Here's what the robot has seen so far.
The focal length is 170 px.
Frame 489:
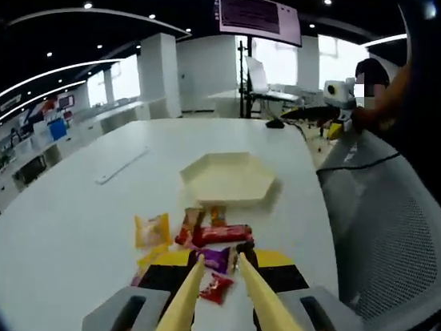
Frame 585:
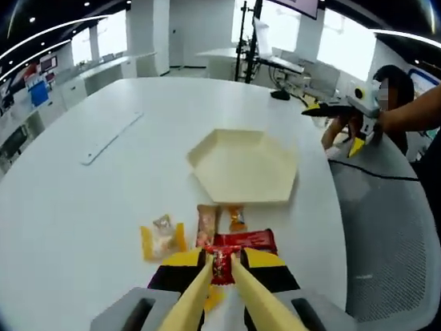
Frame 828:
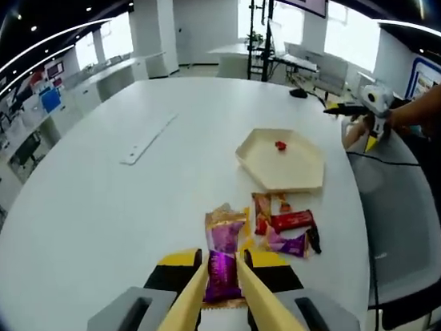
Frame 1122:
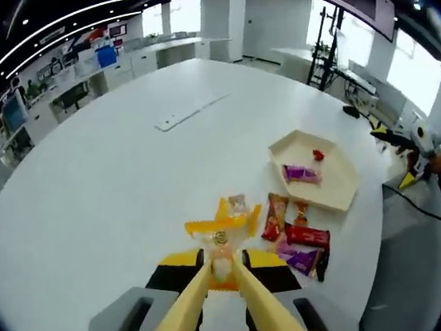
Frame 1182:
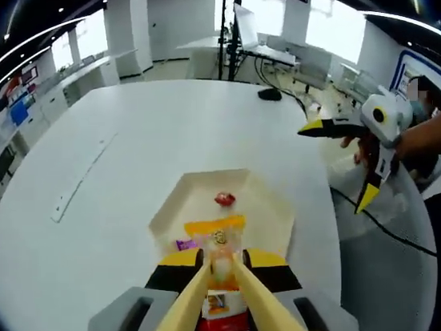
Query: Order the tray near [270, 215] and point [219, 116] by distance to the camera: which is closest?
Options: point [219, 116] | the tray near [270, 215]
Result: the tray near [270, 215]
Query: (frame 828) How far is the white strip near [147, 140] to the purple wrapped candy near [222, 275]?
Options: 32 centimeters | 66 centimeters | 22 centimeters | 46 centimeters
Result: 46 centimeters
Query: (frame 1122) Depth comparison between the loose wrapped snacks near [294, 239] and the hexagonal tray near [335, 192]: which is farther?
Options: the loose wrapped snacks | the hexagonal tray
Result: the hexagonal tray
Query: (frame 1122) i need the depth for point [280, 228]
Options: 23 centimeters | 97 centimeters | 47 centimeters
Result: 23 centimeters
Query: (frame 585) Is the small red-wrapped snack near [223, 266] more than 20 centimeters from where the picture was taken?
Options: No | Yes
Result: No
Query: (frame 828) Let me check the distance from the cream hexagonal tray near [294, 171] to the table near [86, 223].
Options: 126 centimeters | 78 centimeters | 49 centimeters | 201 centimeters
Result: 49 centimeters
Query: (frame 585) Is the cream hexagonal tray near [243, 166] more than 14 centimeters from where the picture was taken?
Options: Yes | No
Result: Yes
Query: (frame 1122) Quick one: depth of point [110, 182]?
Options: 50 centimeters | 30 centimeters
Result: 30 centimeters
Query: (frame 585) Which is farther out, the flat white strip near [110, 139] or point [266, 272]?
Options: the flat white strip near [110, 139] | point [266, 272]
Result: the flat white strip near [110, 139]
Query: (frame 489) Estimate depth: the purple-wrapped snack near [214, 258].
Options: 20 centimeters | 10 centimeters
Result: 20 centimeters
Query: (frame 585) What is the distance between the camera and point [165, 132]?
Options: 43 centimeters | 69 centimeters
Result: 43 centimeters
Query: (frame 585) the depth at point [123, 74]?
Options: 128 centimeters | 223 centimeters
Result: 223 centimeters
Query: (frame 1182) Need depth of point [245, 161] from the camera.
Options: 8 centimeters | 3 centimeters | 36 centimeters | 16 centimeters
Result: 36 centimeters
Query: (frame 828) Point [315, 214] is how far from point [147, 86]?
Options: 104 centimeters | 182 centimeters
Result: 104 centimeters
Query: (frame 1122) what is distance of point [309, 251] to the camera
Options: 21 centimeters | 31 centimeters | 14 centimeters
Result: 21 centimeters
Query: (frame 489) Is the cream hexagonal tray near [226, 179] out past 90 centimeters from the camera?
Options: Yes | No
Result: No
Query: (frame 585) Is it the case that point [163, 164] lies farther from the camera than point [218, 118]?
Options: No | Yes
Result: No
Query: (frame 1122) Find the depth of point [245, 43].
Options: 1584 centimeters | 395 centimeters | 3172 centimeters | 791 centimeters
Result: 395 centimeters
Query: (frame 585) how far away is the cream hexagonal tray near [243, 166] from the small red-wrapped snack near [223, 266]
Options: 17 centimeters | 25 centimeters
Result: 25 centimeters
